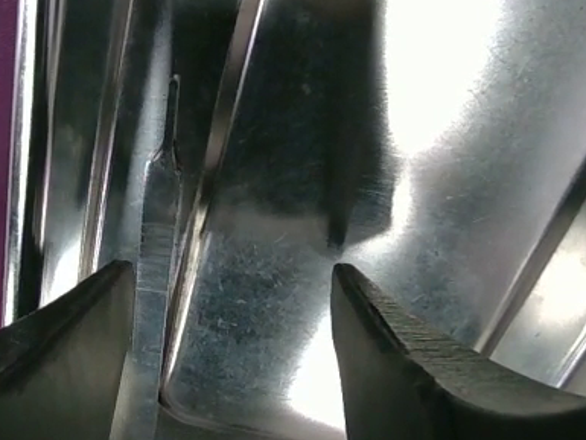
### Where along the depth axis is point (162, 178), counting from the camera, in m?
0.148 m.

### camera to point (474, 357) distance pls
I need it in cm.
9.2 cm.

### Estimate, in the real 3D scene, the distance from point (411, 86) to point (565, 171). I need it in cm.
4.6 cm.

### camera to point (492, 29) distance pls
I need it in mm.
132 mm.

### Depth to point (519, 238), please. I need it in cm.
16.0 cm.

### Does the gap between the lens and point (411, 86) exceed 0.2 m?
No.

